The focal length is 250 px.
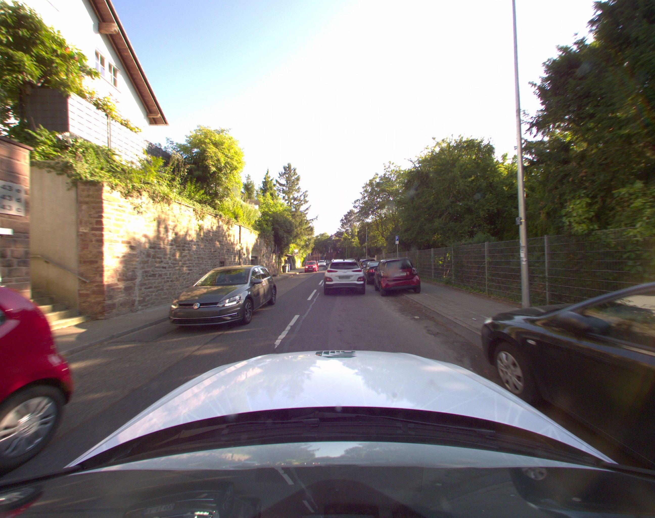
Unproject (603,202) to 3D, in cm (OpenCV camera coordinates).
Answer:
(563, -112, 508)

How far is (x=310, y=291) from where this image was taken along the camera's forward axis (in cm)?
1189

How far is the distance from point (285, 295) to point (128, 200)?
6.34 meters

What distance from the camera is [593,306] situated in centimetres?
192

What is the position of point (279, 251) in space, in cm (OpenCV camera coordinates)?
(-513, -59, 2378)

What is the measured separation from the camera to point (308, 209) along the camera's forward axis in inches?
2127

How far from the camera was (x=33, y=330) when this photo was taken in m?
2.05

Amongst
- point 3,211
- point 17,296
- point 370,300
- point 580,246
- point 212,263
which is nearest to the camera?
point 17,296

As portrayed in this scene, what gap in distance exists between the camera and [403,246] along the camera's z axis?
20.9 m

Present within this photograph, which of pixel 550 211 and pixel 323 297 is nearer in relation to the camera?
pixel 550 211

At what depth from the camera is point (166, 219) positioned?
28.9ft

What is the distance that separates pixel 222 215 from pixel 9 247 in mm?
9424

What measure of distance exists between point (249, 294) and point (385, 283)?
19.3 ft

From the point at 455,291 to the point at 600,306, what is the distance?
8613 millimetres

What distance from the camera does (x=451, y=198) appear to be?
44.7ft

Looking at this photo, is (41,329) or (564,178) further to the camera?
(564,178)

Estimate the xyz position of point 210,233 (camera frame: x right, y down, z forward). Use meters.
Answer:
(-5.90, -1.15, 11.84)

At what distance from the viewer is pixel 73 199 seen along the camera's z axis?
6.64 meters

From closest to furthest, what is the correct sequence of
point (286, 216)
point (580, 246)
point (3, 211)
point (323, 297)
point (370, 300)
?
point (3, 211), point (580, 246), point (370, 300), point (323, 297), point (286, 216)

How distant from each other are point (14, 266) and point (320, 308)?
6.63 m

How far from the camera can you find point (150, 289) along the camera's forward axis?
8.15 m

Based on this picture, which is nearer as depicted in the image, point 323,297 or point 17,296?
point 17,296

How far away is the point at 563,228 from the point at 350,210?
73.6 metres
